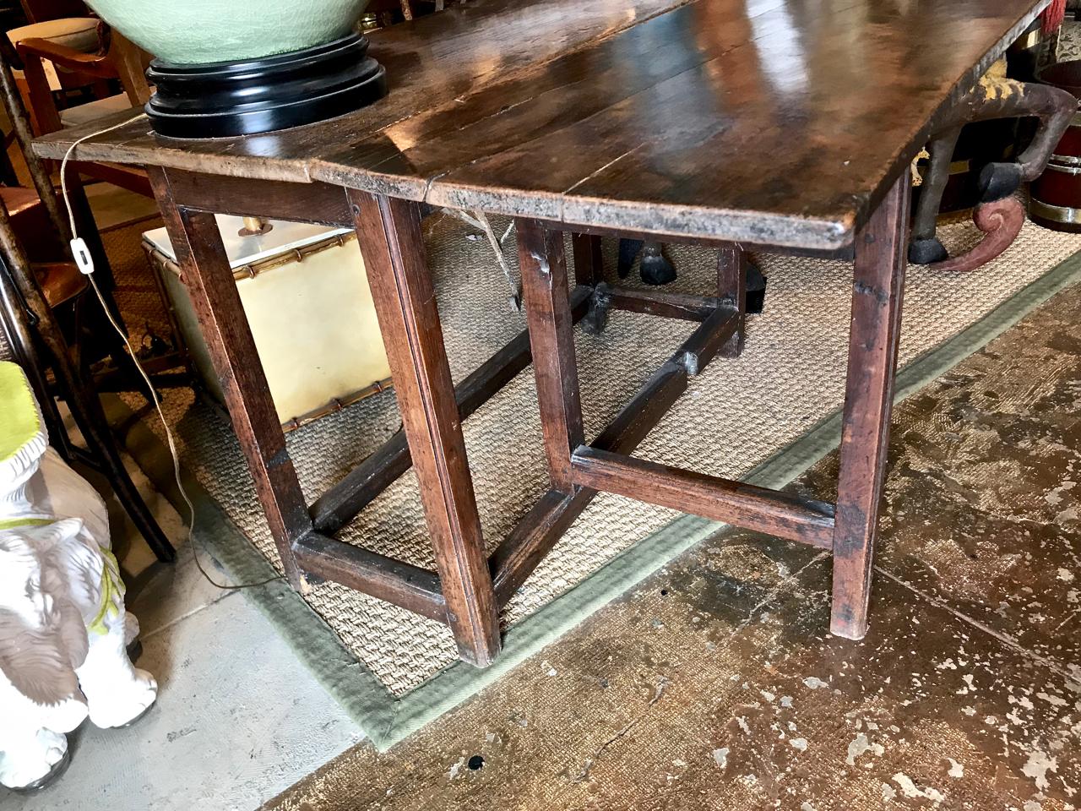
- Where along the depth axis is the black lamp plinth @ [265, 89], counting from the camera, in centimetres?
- 175.0cm.
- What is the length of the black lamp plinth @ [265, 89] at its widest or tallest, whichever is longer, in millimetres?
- I'd guess 310mm.
